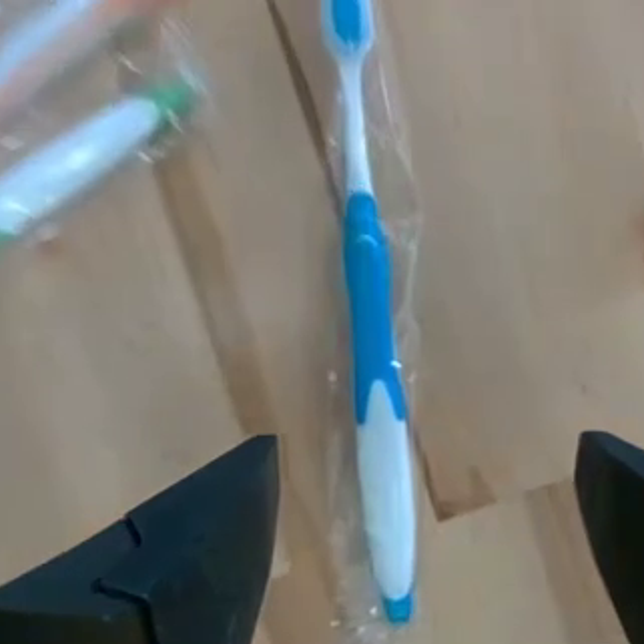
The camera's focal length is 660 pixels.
1. left shift needed to align gripper with the blue-and-white wrapped toothbrush seen at (370, 344)? Reply YES or NO.
YES.
2. Given the gripper's current pointing direction, how far ahead of the fingertips is the blue-and-white wrapped toothbrush seen at (370, 344)?
7.0 cm.
